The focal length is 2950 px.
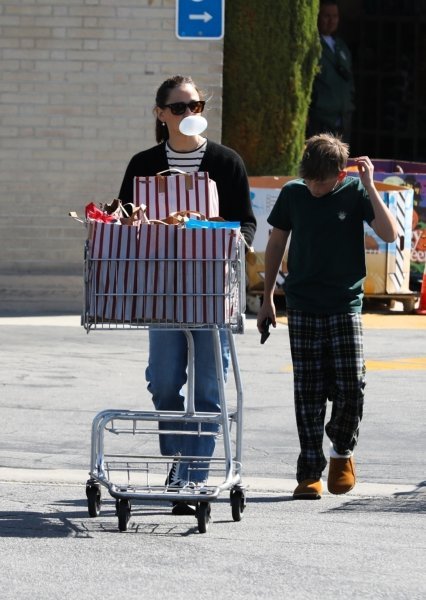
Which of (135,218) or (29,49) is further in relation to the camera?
(29,49)

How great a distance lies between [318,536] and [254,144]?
1914 centimetres

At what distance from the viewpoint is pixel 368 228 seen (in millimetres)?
29234

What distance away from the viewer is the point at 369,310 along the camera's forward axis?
30.2 meters

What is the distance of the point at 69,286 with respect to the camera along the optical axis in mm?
30074

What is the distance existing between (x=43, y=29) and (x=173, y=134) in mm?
17421

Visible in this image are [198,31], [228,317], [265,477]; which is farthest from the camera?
[198,31]

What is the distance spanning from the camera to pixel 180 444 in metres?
13.0

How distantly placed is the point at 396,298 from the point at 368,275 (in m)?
0.42

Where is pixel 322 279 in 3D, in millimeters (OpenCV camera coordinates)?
(489, -92, 13175)

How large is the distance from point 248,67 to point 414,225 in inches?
94.2

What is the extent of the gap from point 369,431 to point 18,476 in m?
3.43

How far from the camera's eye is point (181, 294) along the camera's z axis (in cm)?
1173

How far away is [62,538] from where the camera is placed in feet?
38.9

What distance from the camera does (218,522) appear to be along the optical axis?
12597mm

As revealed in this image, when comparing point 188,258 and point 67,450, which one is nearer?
point 188,258

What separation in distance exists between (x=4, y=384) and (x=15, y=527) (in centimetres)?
815

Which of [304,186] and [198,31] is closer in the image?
[304,186]

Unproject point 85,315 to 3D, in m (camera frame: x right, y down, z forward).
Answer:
(-0.52, 0.06, 11.93)

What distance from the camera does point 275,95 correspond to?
30.9 metres

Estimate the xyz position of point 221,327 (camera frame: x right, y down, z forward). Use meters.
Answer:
(0.03, 0.11, 11.92)

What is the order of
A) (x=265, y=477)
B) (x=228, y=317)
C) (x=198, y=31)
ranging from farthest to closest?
(x=198, y=31) → (x=265, y=477) → (x=228, y=317)

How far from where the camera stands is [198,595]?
10120 millimetres
